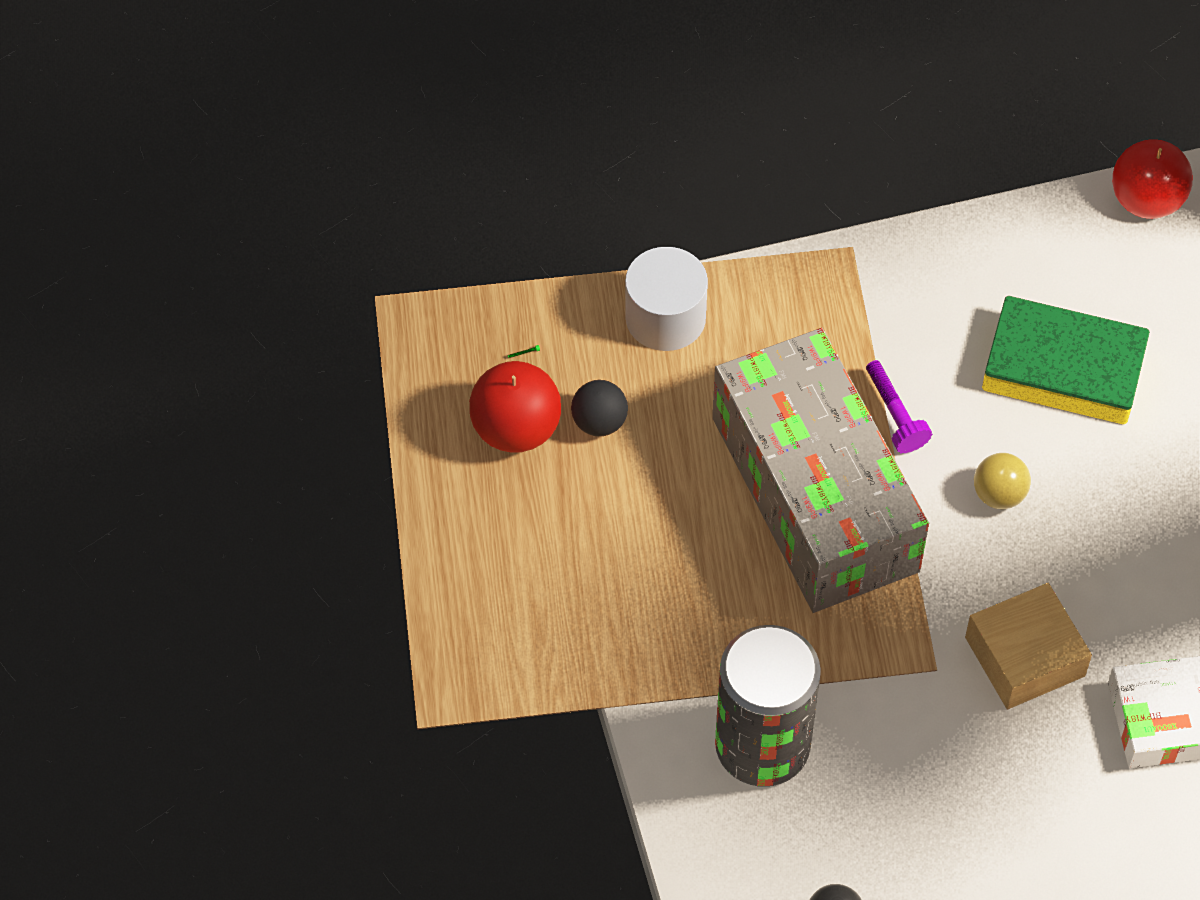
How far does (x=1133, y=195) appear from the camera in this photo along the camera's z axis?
7.345 feet

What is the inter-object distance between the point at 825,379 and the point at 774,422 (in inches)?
2.03

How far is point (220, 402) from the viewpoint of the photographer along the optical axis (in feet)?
10.75

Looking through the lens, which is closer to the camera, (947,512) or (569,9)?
(947,512)

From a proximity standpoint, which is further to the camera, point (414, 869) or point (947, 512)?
point (414, 869)

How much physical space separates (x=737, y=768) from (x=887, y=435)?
0.982 feet

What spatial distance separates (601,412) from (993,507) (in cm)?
29.0

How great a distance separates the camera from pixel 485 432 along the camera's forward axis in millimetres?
2135

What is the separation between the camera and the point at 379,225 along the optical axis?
133.68 inches

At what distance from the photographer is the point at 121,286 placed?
3355mm

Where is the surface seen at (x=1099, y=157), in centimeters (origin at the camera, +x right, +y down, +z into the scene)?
(57.9, -33.9, 343.9)

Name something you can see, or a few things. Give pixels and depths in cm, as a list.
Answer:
- box (819, 470): 207.5 cm
- cylinder (666, 298): 217.7 cm

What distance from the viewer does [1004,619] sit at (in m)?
2.06

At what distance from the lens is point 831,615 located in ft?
6.89

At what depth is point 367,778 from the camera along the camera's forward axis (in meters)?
3.05

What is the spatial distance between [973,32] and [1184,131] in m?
0.28

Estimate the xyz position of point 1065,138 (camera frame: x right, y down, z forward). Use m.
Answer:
(0.542, -0.363, 3.453)

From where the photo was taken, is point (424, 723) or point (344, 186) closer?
point (424, 723)
